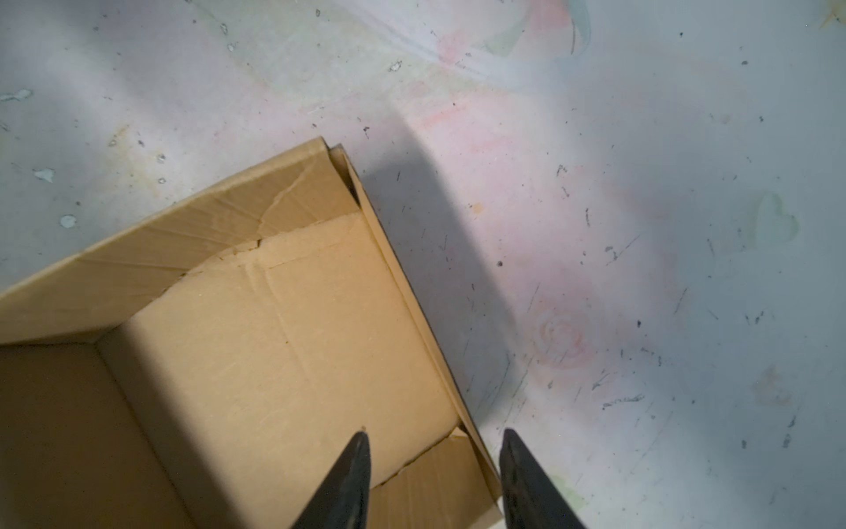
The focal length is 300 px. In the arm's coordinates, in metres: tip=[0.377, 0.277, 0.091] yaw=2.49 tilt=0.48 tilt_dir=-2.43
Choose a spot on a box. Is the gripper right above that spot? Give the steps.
Box: at (207, 348)
Spot straight below the gripper: (413, 373)
Gap right in the image ≈ -0.107 m
Gap up in the image ≈ 0.017 m
Image right, in the arm's axes = (cos(yaw), sin(yaw)) = (cos(2.49), sin(2.49)) = (-0.795, 0.606)
Image up, in the arm's axes = (-sin(yaw), cos(yaw)) = (-0.606, -0.795)
Move = gap right · image right + gap up · image up = -0.107 · (-0.795, 0.606) + 0.017 · (-0.606, -0.795) = (0.075, -0.078) m
Goal = tip + move = (0.377, 0.277) + (0.075, -0.078) = (0.452, 0.199) m
Distance to move = √(0.075² + (-0.078)²) = 0.108 m
Lined up (within 0.02 m)? 0.108 ≥ 0.02, so no
